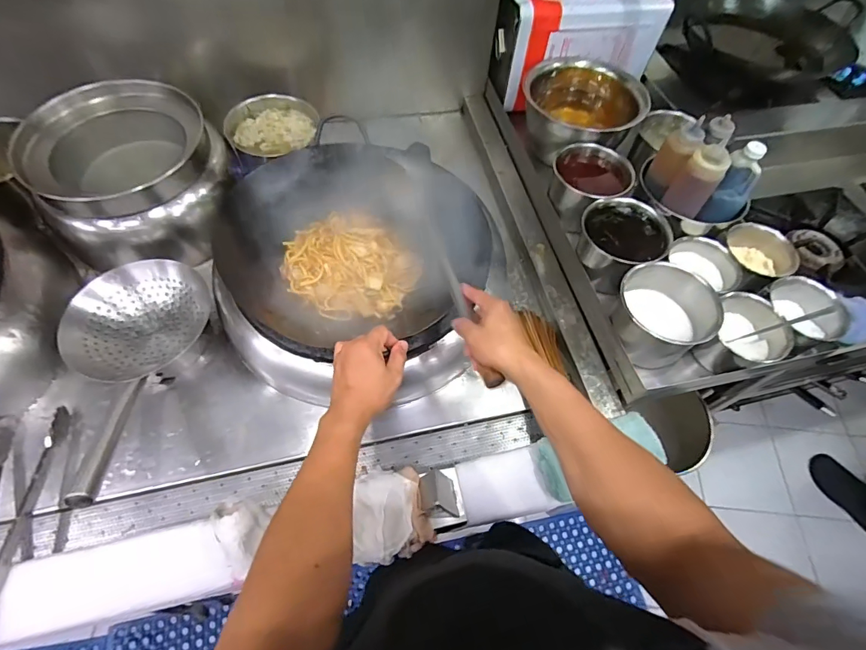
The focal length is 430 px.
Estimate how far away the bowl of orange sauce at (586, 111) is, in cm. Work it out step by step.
Opposite edges: (525, 105), (651, 105)
Actual span ~ 28.0 cm
Span in pixels = 651 - 525 = 126 px
Distance = focal length * actual span / span in pixels = 430 * 28.0 / 126 = 95.6 cm
